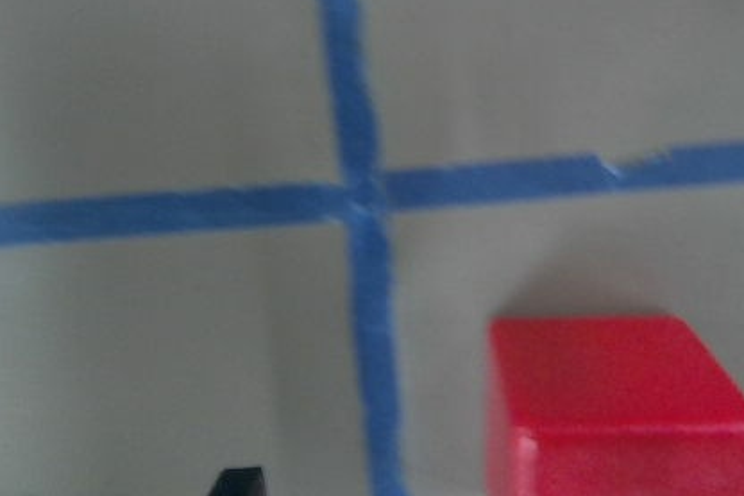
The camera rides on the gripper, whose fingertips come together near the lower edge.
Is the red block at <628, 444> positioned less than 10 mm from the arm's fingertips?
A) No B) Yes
A)
